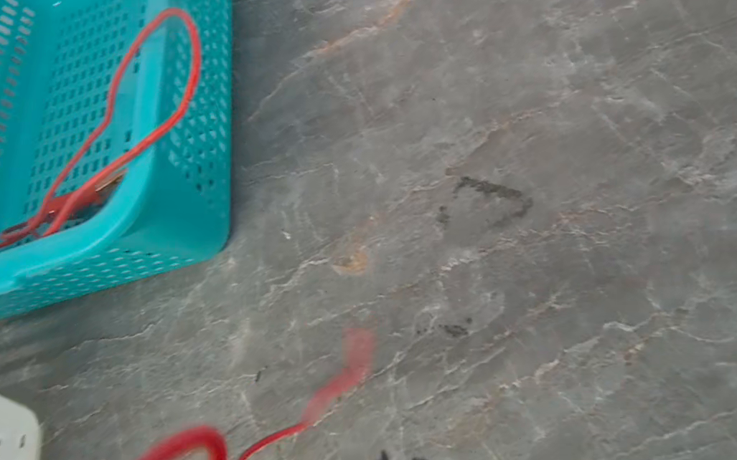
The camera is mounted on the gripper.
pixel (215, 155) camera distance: 291 millimetres.
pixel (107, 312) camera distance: 316 millimetres.
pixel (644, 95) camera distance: 240 millimetres.
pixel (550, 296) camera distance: 225 millimetres.
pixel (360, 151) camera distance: 290 millimetres.
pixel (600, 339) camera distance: 212 millimetres.
